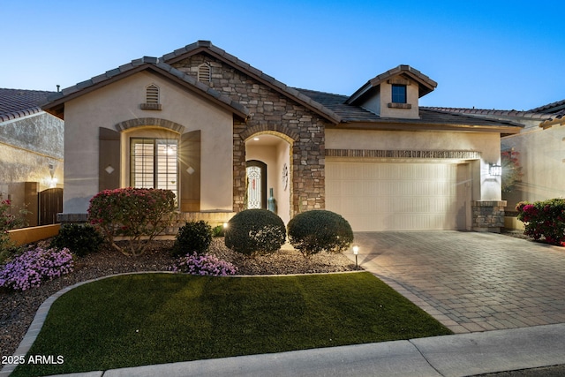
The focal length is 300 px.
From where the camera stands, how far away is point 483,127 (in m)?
11.2

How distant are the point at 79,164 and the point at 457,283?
9463mm

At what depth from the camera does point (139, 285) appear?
5.12 metres

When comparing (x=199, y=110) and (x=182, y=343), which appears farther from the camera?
(x=199, y=110)

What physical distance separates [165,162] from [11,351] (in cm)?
616

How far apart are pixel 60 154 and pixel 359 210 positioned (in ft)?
47.1

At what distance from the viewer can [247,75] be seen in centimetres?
1027

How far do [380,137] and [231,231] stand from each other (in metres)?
7.06

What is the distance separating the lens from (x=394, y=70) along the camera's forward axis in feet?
37.2

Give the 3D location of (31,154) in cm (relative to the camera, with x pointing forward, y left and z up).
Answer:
(1246, 1032, 138)

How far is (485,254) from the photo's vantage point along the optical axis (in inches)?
312

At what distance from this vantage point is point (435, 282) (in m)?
5.69

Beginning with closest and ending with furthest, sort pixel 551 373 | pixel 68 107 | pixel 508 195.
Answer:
pixel 551 373
pixel 68 107
pixel 508 195

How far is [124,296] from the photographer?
4723mm

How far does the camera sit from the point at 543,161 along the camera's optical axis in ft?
40.8

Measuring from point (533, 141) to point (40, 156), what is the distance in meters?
21.1

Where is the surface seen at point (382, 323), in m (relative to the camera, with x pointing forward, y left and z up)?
(4.05, -1.34, -1.81)

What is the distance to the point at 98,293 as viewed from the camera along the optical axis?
15.8 ft

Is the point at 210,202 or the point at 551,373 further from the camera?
the point at 210,202

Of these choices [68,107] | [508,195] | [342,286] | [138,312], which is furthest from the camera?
[508,195]

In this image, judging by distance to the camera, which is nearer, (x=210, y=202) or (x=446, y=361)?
(x=446, y=361)

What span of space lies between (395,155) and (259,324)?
29.0ft

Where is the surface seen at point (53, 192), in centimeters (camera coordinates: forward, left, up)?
(1260, 952, -15)
